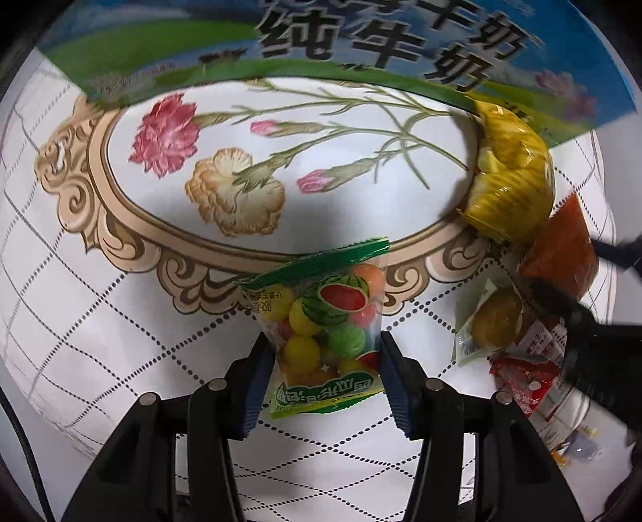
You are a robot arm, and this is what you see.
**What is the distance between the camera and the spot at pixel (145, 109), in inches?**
3.6 in

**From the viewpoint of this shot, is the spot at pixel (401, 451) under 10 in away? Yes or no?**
yes

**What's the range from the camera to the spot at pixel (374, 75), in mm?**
98 mm

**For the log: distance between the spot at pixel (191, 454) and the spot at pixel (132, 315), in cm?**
11.8 cm

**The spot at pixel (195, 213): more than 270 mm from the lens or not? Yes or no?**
no

